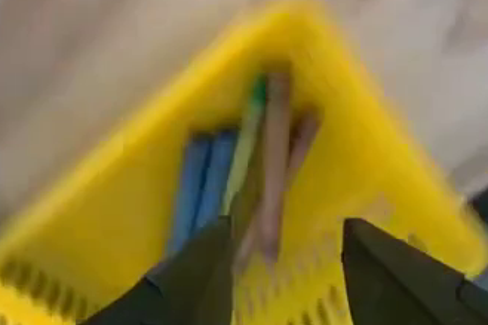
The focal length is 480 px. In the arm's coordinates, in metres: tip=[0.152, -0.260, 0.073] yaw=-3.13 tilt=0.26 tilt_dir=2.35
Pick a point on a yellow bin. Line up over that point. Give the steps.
Yellow bin: at (79, 247)
Where the gripper would land: (236, 102)
Offset right in the picture ≈ -0.065 m
Offset up in the picture ≈ -0.059 m
Picture right, in the arm's axes = (cos(yaw), sin(yaw)) = (cos(-3.13), sin(-3.13)) = (-1.000, -0.012)
Picture up, in the arm's axes = (-sin(yaw), cos(yaw)) = (0.012, -1.000)
Move = offset right × picture right + offset up × picture up = -0.065 × (-1.000, -0.012) + (-0.059) × (0.012, -1.000) = (0.064, 0.060) m
Goal = tip + move = (0.152, -0.260) + (0.064, 0.060) = (0.216, -0.200) m
Length of the move = √(0.064² + 0.060²) = 0.088 m
Lined up already (within 0.02 m)? 0.088 ≥ 0.02, so no
